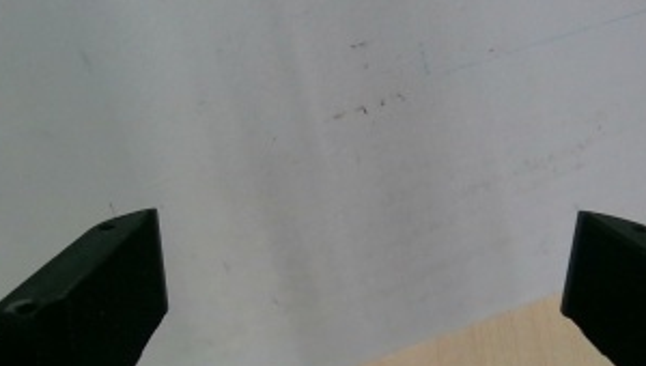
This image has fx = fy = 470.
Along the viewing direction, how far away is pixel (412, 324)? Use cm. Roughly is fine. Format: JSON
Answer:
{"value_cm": 23}
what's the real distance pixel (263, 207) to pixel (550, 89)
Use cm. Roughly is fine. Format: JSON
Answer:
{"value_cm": 14}
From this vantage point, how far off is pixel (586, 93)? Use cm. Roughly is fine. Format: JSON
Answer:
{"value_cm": 23}
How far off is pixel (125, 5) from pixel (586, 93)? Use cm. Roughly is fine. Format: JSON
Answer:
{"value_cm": 21}
